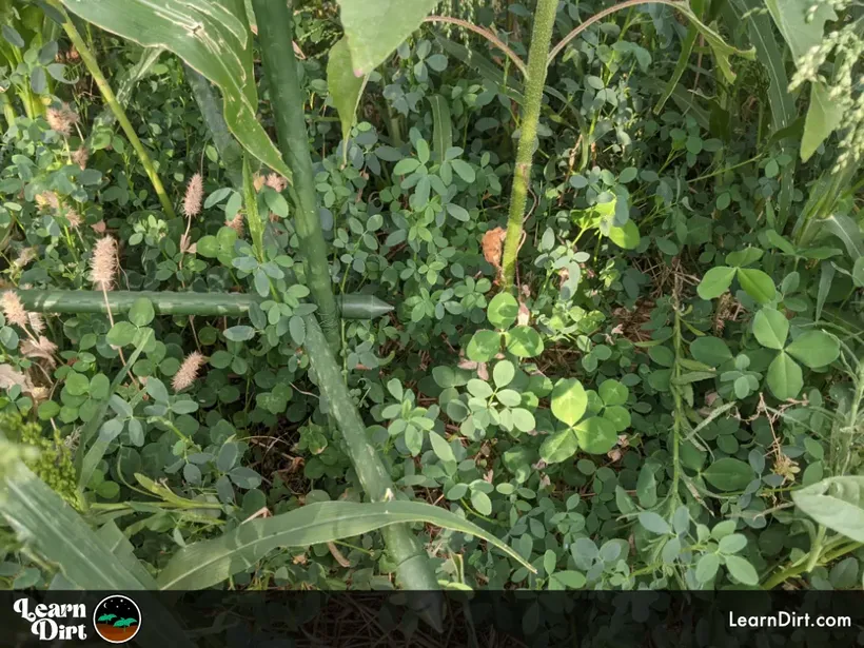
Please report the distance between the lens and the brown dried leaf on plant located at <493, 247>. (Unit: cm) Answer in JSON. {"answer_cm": 79.8}
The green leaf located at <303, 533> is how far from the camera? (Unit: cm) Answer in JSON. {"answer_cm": 61.1}
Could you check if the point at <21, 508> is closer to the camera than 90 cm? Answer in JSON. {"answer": true}
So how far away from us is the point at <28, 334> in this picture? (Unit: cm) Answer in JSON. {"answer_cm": 73.9}
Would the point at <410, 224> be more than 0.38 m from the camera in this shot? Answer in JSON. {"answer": true}
